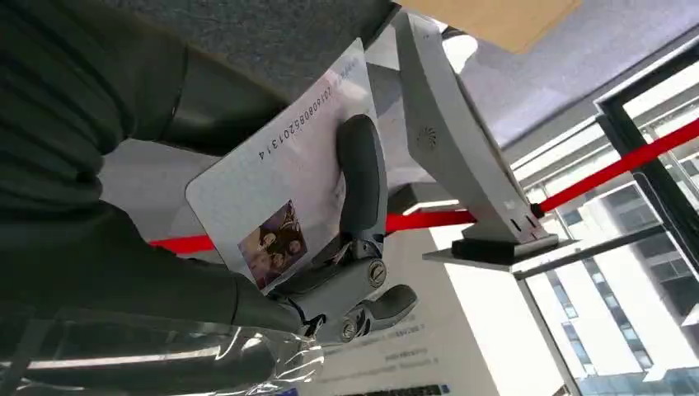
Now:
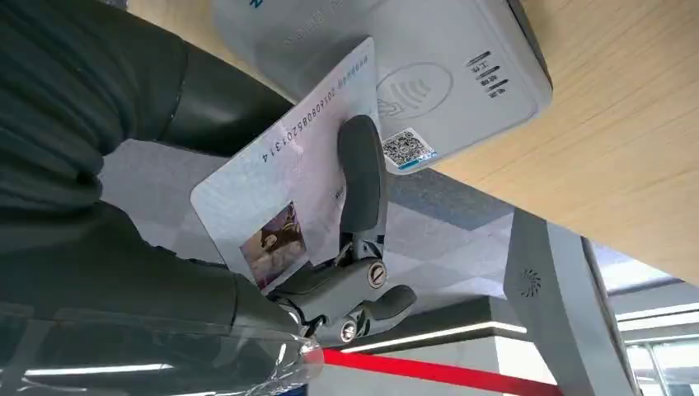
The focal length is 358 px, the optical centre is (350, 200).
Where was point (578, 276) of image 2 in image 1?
[466, 123]
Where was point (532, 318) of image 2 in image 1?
[438, 169]
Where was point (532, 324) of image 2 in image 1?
[440, 174]
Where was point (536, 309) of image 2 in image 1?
[438, 159]
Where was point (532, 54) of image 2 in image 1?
out of view
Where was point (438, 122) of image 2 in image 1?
out of view
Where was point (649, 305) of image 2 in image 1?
[535, 150]
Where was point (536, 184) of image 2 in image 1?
out of view
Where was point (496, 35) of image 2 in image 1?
out of view
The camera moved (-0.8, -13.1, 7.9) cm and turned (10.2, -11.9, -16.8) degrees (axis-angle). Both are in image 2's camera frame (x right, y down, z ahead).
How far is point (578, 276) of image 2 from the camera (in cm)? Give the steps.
Match in image 1: (466, 123)
Lens distortion: small
With the camera's turn undone = (466, 123) rotated by (-10.2, 11.9, 16.8) degrees = (562, 234)
Parallax in y = 234 - 276 = -42 px
Pixels from centre = 234 - 200 = 34 px
Depth = (focal length * move down - pixels from centre * move ahead) / parallax = (358 * (-13.1) - 34 * 7.9) / (-42) = (-4689.8 - 268.6) / (-42) = -4958.4 / (-42) = 118.1 cm
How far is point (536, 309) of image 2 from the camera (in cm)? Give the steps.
Match in image 1: (438, 159)
Lens distortion: small
With the camera's turn undone = (438, 159) rotated by (-10.2, 11.9, 16.8) degrees = (521, 262)
Parallax in y = 262 - 309 = -47 px
Pixels from centre = 262 - 200 = 62 px
Depth = (focal length * move down - pixels from centre * move ahead) / parallax = (358 * (-13.1) - 62 * 7.9) / (-47) = (-4689.8 - 489.8) / (-47) = -5179.6 / (-47) = 110.2 cm
